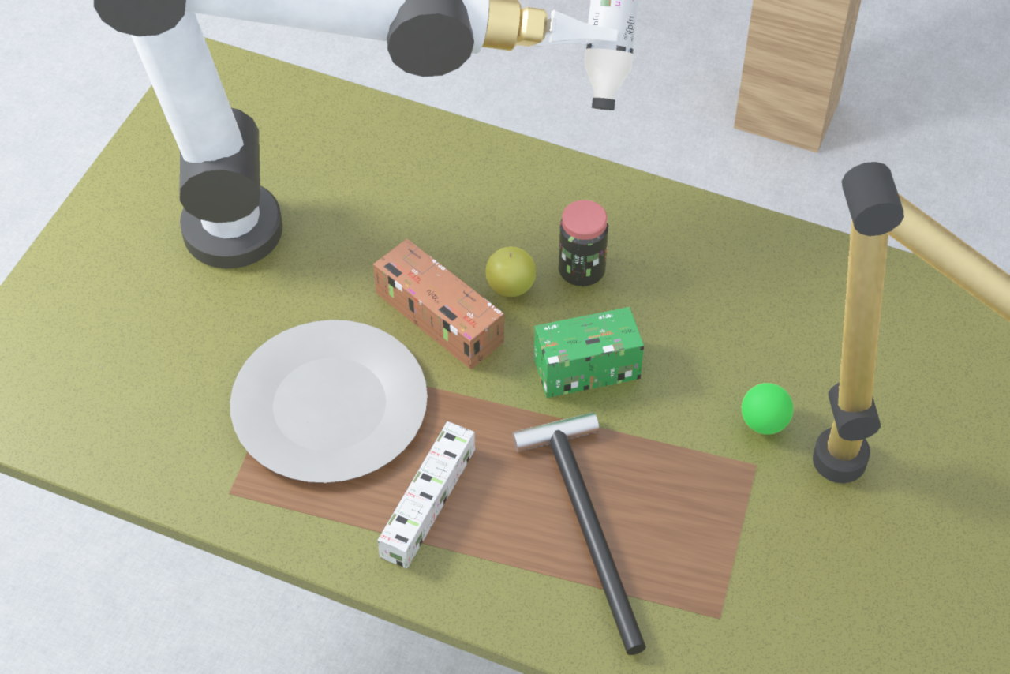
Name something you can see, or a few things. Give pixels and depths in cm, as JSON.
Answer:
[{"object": "box", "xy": [439, 303], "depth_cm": 229.3}, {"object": "hammer", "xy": [586, 514], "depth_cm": 214.4}]

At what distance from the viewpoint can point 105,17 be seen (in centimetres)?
203.4

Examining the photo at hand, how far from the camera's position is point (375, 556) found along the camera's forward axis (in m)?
2.14

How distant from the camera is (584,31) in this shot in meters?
2.17

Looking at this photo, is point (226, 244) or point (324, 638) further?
point (324, 638)

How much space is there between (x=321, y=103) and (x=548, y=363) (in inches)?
25.14

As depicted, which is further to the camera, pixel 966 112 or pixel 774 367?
pixel 966 112

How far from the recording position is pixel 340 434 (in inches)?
88.27

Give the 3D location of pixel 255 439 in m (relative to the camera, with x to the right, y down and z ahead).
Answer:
(-0.324, 0.132, 2.227)

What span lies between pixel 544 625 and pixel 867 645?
389 mm

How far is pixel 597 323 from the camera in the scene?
7.413ft

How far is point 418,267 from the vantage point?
2330 millimetres

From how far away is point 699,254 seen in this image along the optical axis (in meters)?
2.43

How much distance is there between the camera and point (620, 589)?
6.837 feet

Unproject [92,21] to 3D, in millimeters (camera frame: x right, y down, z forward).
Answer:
(-945, -722, 3939)

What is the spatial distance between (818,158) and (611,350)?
1596 millimetres

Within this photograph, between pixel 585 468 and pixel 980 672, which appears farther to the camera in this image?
pixel 585 468

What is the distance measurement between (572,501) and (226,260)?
61.2 centimetres
